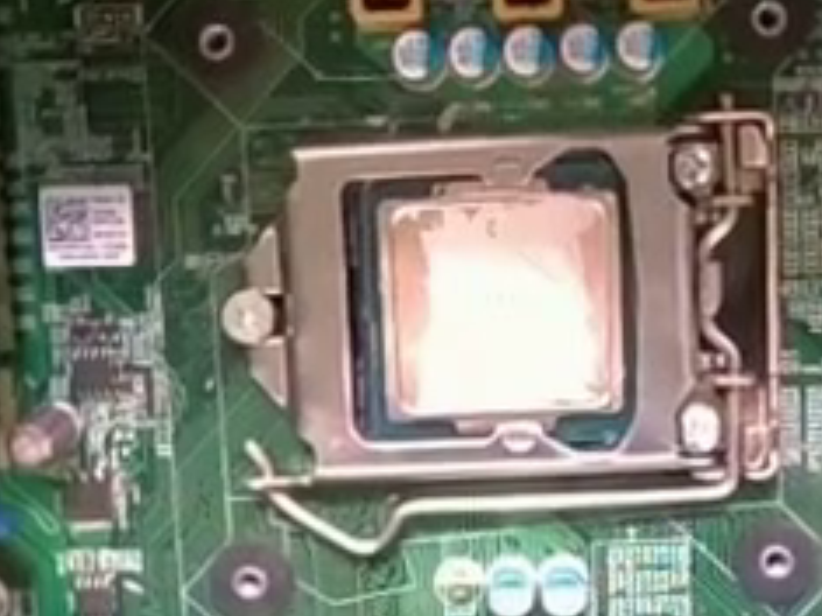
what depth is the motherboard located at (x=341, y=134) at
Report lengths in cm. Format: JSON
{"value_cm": 18.8}
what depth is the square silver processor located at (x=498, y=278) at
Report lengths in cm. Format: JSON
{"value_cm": 18.8}
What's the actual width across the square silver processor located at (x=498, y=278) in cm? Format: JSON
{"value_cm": 3.3}
